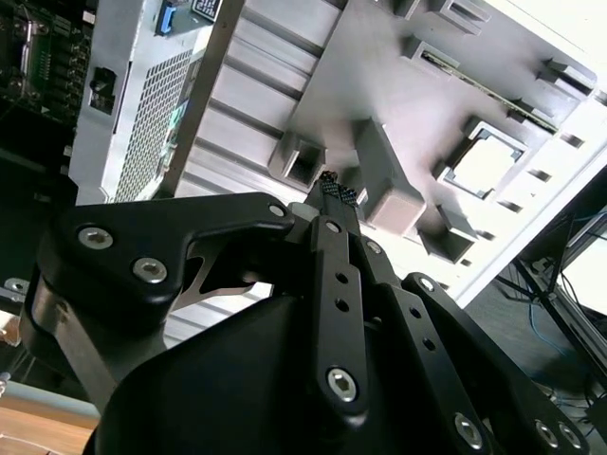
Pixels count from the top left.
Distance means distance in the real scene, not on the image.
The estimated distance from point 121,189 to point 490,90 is 28.9 cm.
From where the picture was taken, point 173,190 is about 36.2 cm away.
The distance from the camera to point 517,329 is 165.2 cm.
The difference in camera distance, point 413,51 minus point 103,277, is 21.8 cm.
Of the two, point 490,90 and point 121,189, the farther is point 490,90.
